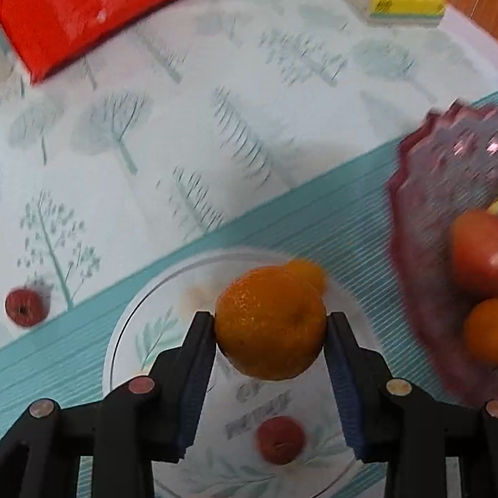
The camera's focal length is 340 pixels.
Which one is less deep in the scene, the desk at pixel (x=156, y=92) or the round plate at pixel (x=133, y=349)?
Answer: Should be the round plate.
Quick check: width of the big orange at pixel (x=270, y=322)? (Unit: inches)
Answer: About 1.4 in across.
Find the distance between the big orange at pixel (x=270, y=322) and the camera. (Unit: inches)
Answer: I'd say 4.0 in.
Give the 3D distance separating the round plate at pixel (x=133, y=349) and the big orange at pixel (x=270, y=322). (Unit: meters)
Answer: Roughly 0.166 m in a straight line.
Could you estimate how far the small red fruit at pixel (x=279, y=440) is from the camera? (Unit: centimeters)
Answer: Somewhere near 17.9 cm.
